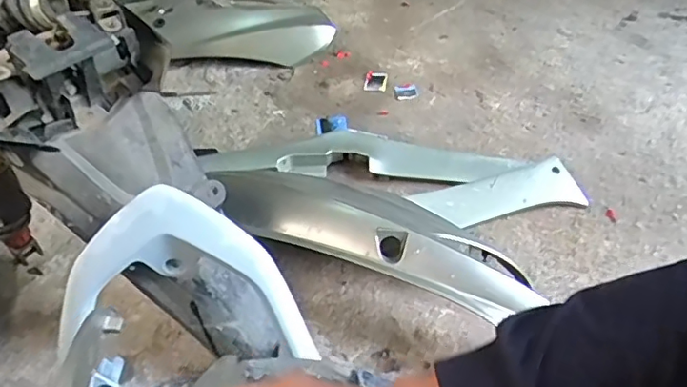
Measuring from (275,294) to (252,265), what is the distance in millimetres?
47

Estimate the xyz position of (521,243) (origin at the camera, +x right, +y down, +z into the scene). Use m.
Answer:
(0.298, 0.084, 0.921)

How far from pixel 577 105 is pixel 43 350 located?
1.038 m

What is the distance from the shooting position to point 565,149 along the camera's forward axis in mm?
1064

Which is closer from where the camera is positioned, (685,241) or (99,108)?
(99,108)

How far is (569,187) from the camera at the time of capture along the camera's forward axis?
0.967 m

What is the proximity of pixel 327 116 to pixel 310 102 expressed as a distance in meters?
0.061

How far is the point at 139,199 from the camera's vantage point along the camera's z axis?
2.028 feet

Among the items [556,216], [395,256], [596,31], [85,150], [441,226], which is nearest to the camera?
[85,150]

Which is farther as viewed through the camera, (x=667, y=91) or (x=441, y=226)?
(x=667, y=91)

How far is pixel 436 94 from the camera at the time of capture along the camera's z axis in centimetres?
117.7

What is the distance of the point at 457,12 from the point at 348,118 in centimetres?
45.3

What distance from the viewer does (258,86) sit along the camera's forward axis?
47.48 inches

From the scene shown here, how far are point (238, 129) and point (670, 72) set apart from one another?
3.194 feet

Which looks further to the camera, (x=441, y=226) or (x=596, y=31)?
(x=596, y=31)

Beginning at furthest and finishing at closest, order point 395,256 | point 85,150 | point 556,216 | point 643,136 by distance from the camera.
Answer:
point 643,136, point 556,216, point 395,256, point 85,150

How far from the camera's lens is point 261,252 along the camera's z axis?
66.4cm

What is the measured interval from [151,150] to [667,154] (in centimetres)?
92.7

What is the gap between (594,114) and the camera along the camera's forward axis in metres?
1.126

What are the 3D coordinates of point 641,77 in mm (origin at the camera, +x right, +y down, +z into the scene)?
(674, -261, 1205)

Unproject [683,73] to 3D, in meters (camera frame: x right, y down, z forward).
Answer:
(0.791, -0.278, 1.231)

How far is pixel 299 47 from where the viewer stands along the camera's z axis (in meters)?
1.305

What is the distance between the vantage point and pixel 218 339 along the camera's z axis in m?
0.763
